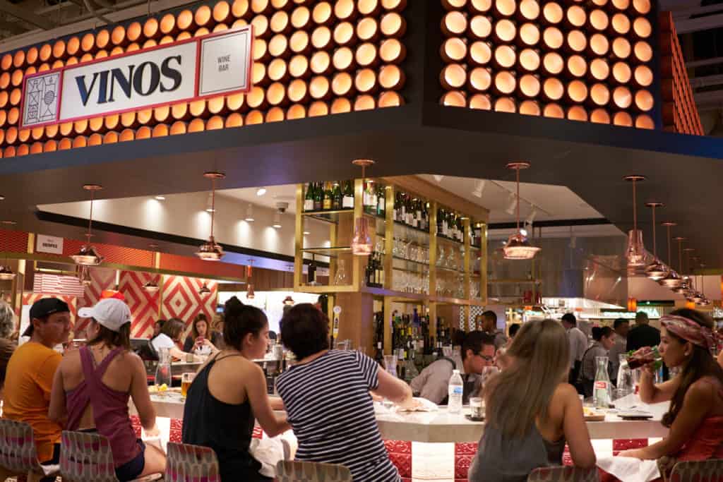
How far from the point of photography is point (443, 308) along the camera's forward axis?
9.93 metres

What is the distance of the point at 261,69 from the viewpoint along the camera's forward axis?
15.2 ft

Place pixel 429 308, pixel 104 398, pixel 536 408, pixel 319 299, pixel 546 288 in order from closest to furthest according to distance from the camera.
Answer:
pixel 536 408
pixel 104 398
pixel 319 299
pixel 429 308
pixel 546 288

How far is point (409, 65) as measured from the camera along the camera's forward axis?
404 cm

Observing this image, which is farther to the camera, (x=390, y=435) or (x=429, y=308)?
(x=429, y=308)

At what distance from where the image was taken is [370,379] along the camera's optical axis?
295cm

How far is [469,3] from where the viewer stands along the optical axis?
162 inches

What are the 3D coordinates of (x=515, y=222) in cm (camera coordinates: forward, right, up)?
(1246, 262, 31)

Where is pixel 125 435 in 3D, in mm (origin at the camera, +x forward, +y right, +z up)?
(3354, -1084, -891)

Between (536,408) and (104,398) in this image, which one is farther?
(104,398)

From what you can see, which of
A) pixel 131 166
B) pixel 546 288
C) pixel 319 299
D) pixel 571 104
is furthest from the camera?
pixel 546 288

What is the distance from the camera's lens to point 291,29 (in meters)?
4.54

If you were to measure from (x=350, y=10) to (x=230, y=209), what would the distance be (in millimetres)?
7593

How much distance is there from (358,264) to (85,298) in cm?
694

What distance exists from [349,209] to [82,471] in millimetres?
4479

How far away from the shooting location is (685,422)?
312 cm

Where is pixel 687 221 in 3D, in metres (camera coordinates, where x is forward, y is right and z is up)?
(7.18, 3.20, 0.19)

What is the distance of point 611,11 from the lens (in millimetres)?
4422

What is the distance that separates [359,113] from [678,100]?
2440 millimetres

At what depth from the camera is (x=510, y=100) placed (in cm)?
421

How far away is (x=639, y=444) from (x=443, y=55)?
8.06ft

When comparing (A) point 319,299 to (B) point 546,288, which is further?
(B) point 546,288

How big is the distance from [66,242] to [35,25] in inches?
151
